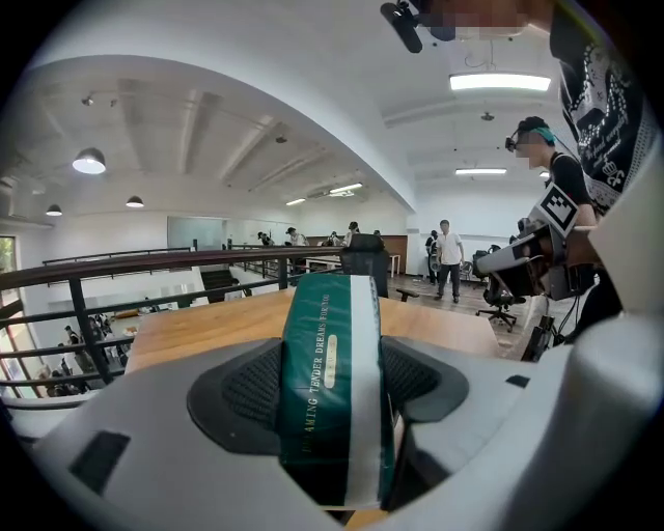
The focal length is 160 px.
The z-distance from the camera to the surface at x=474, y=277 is 3.46 m.
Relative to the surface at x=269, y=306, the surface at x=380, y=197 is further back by 4.61 m.
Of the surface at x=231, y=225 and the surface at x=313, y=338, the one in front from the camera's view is the surface at x=313, y=338.
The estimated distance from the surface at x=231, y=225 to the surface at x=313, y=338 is 6.74 m.
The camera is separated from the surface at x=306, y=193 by 5.81 m.
